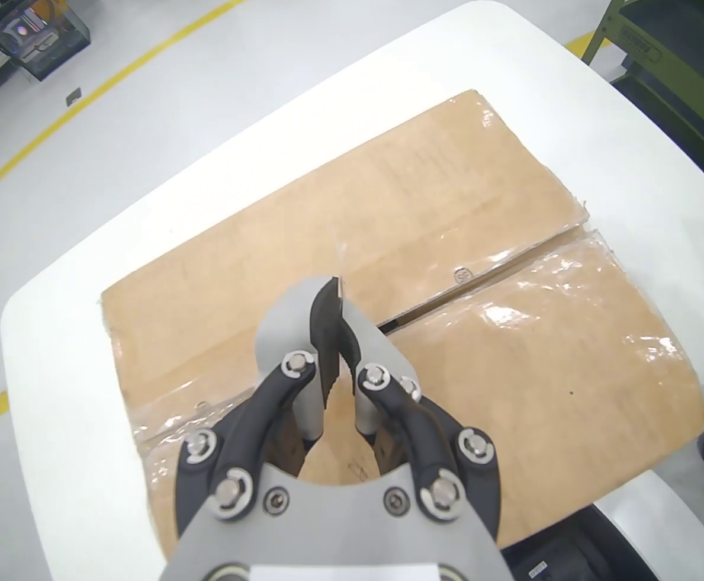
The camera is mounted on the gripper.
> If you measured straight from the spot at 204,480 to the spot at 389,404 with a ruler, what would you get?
5.1 cm
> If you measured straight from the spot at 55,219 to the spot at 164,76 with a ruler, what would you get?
96.3 cm
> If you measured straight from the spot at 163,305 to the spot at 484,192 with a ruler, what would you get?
22.0 cm
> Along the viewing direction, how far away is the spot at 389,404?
8.1 cm
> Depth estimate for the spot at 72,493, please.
31.6 cm
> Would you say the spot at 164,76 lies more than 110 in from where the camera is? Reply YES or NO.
NO
